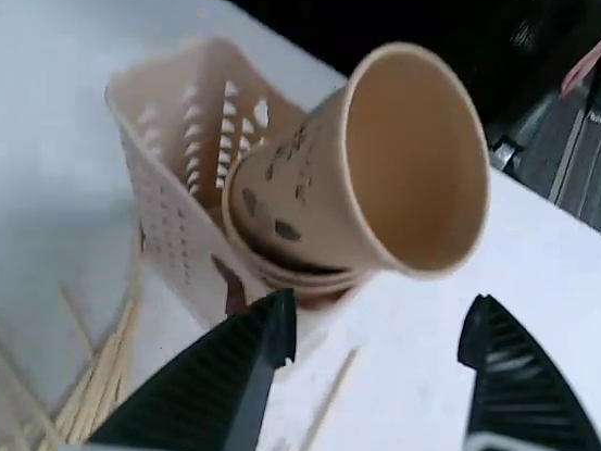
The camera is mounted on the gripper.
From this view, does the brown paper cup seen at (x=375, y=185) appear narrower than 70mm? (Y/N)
N
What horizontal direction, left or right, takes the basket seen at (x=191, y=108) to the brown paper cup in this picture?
right
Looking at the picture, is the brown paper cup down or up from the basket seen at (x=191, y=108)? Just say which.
down
